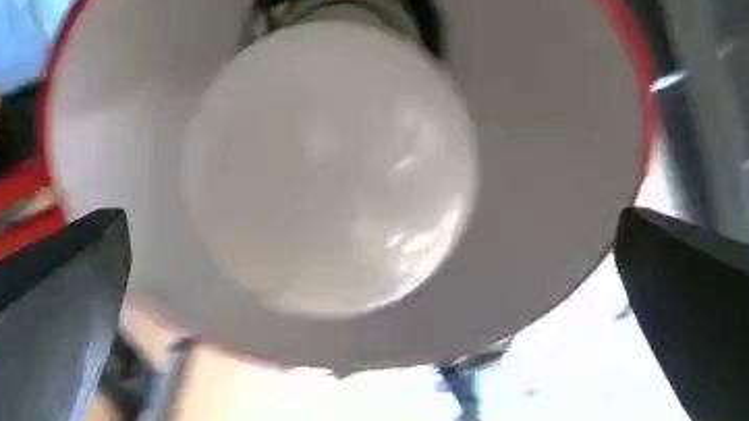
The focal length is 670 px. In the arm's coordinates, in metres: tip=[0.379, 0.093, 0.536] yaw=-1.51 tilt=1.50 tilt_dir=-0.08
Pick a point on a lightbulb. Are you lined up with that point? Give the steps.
Lightbulb: at (330, 139)
Spot straight below the gripper: left of the image
Error right in the image ≈ -0.010 m (measured in the arm's xy plane; from this camera angle, the point appears right of the landing spot)
Error up in the image ≈ 0.017 m
Image right, in the arm's axes = (cos(yaw), sin(yaw)) = (cos(-1.51), sin(-1.51)) = (0.061, -0.998)
Image up, in the arm's axes = (-sin(yaw), cos(yaw)) = (0.998, 0.061)
Move = error right × image right + error up × image up = -0.010 × (0.061, -0.998) + 0.017 × (0.998, 0.061) = (0.016, 0.011) m
Target = tip + move = (0.379, 0.093) + (0.016, 0.011) = (0.395, 0.104) m
Distance to move = √(0.016² + 0.011²) = 0.019 m
Lined up (within 0.02 m)? 0.019 < 0.02, so yes
